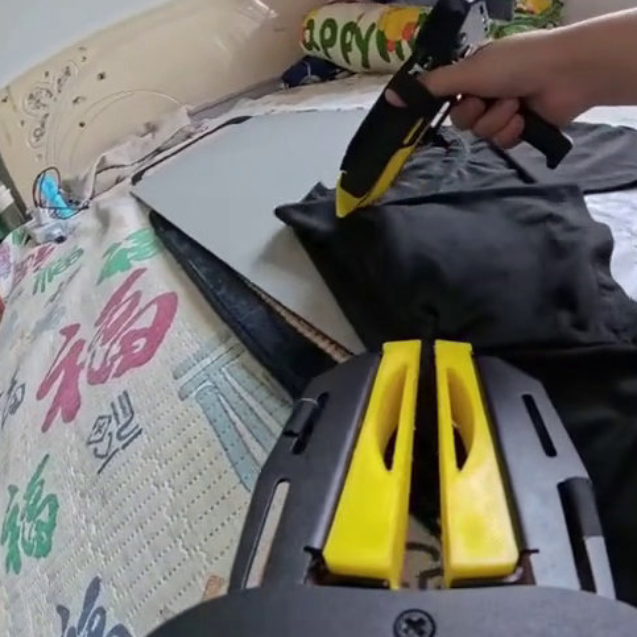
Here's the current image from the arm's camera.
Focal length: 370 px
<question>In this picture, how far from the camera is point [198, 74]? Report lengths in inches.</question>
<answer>Depth: 63.7 inches.</answer>
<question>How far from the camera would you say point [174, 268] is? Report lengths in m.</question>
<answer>0.503 metres, roughly.</answer>
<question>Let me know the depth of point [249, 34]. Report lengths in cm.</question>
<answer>About 164.5 centimetres from the camera.</answer>
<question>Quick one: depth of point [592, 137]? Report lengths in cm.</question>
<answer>Maybe 36.7 centimetres.</answer>
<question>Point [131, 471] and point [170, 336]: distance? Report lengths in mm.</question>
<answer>About 149 millimetres apart.</answer>
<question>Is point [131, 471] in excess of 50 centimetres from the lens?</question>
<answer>no</answer>
